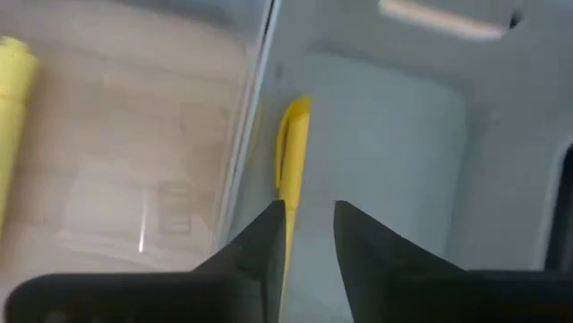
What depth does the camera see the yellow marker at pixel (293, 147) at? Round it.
The yellow marker at pixel (293, 147) sits about 16 centimetres away.
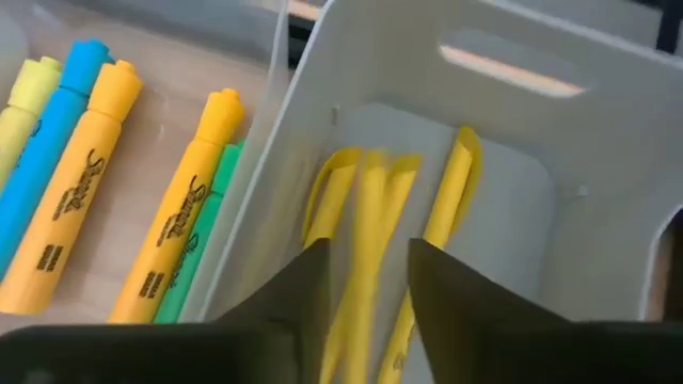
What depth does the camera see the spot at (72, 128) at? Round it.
The spot at (72, 128) sits about 16 centimetres away.
